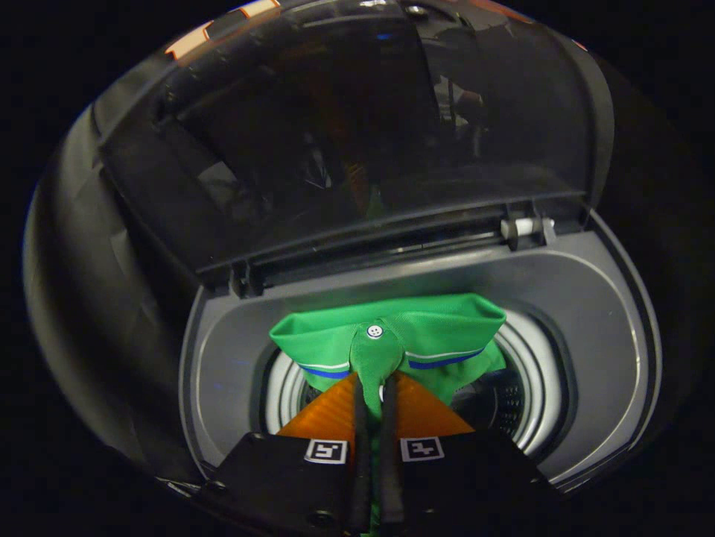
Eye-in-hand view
closer one? the green shirt at (413, 335) / point (448, 445)
1: the green shirt at (413, 335) 2: point (448, 445)
Answer: 2: point (448, 445)
how far point (211, 309) from point (334, 248)
1: 128 millimeters 2: 65 millimeters 3: 33 millimeters
Answer: 1: 128 millimeters
Would point (291, 201) be farther from the viewpoint than point (451, 424)?
1: Yes 2: No
Answer: 1: Yes
From where this photo was taken, how far away is point (246, 224)?
1: 178 millimeters 2: 92 millimeters 3: 47 millimeters 4: 347 millimeters
Answer: 1: 178 millimeters
Say how far point (448, 445) is from the green shirt at (413, 335).
1: 211 millimeters 2: 97 millimeters 3: 143 millimeters
Answer: 2: 97 millimeters
Determine whether point (209, 226) is positioned at a distance of less than 98 millimeters from the camera.
1: Yes 2: No
Answer: 2: No
Camera distance of point (211, 309)?
1: 90 millimeters 2: 130 millimeters 3: 272 millimeters 4: 188 millimeters
Answer: 4: 188 millimeters
What depth would a depth sensor at the camera report for point (334, 248)?
1: 1263 millimeters 2: 663 millimeters 3: 183 millimeters 4: 348 millimeters
Answer: 3: 183 millimeters
